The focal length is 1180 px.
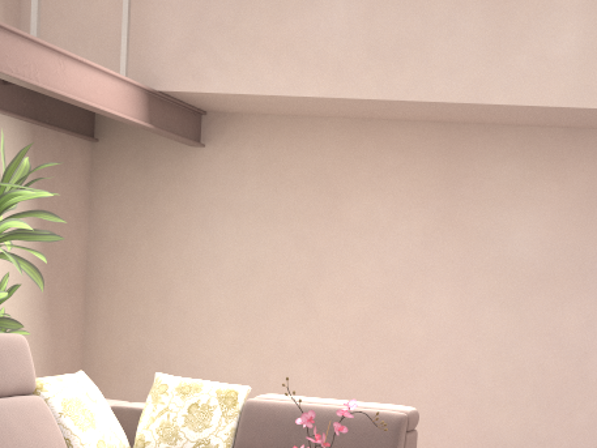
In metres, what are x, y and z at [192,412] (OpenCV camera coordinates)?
(-0.50, 0.88, 5.57)

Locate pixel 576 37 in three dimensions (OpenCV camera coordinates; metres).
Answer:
(1.40, -0.93, 6.10)

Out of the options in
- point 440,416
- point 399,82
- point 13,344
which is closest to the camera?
point 13,344

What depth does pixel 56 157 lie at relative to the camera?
7.24 meters

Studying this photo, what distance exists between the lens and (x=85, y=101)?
19.7 feet

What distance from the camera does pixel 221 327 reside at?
23.9 feet

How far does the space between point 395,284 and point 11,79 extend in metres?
2.53

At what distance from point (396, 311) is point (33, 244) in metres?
2.10

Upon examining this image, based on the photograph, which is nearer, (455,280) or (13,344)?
(13,344)

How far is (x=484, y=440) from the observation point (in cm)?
675

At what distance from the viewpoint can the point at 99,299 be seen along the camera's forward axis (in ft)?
24.8

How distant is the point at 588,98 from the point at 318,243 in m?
1.89

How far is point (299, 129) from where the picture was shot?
285 inches

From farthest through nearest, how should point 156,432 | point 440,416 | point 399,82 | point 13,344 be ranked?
1. point 440,416
2. point 399,82
3. point 156,432
4. point 13,344

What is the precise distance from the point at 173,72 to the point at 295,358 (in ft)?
5.78

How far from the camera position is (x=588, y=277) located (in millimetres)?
6643

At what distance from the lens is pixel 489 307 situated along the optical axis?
22.3 ft

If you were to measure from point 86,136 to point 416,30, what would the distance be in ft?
7.33

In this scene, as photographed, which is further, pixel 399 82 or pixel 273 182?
pixel 273 182

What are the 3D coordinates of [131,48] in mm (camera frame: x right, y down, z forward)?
(-888, -917, 6839)

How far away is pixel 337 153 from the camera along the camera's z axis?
7.15 m

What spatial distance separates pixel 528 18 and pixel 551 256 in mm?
1342

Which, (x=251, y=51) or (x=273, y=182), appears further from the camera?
(x=273, y=182)
